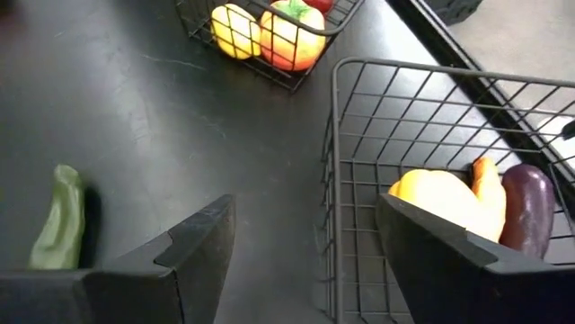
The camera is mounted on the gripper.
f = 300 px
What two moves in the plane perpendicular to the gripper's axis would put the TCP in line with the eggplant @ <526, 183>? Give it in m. 0.235 right and 0.070 down
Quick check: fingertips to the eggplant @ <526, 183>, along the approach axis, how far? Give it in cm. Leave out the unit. 17.6
